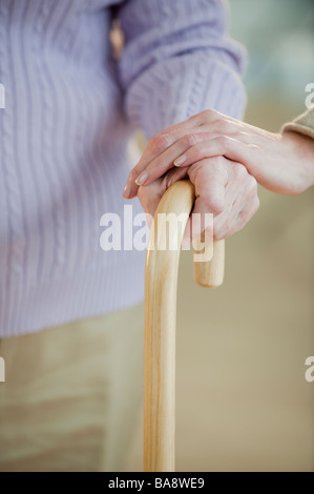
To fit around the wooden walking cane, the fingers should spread two centimetres.
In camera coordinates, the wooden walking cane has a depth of sixty-seven centimetres.
